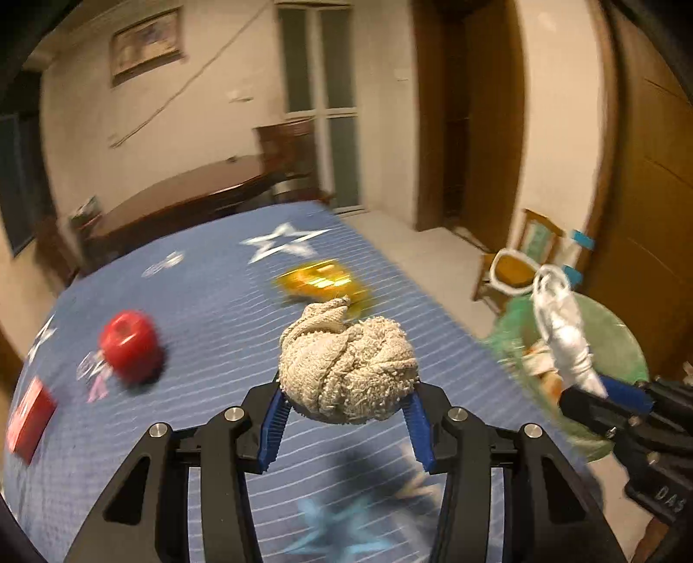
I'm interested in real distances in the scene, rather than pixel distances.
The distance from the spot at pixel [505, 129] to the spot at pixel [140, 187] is 2631 mm.
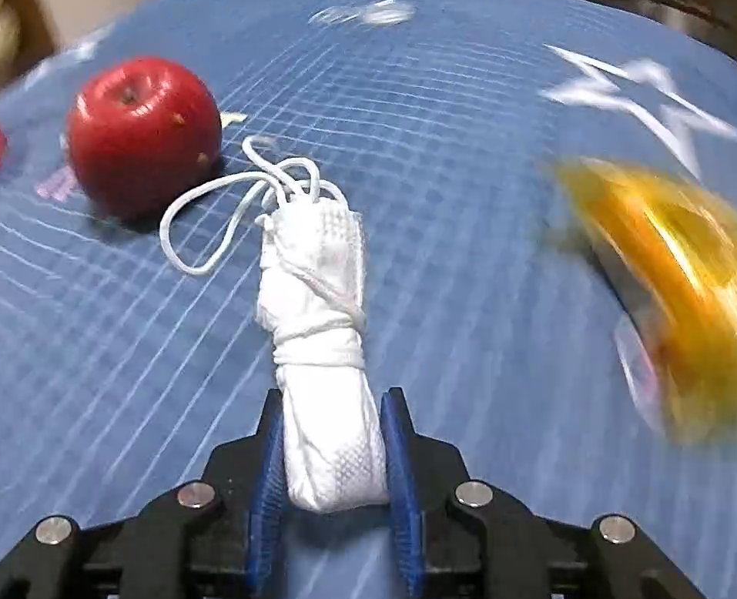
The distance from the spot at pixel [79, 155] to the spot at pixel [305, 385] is 154 mm.
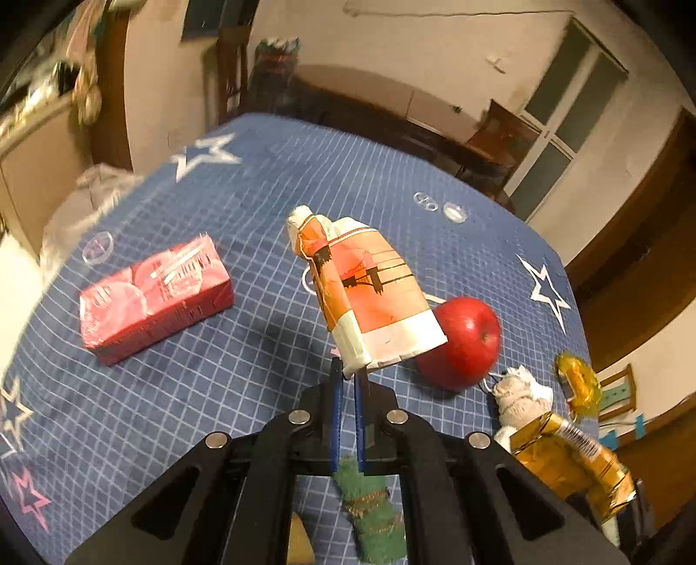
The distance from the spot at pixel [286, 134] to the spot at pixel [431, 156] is 558 mm.
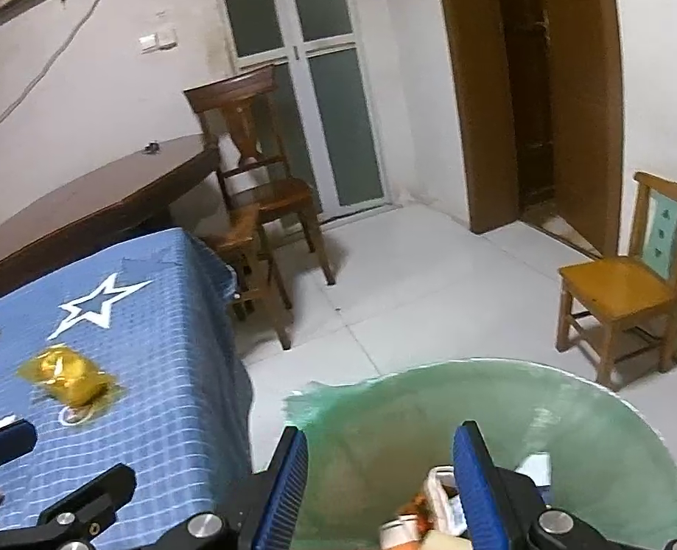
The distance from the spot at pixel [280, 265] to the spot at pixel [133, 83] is 1159 mm.
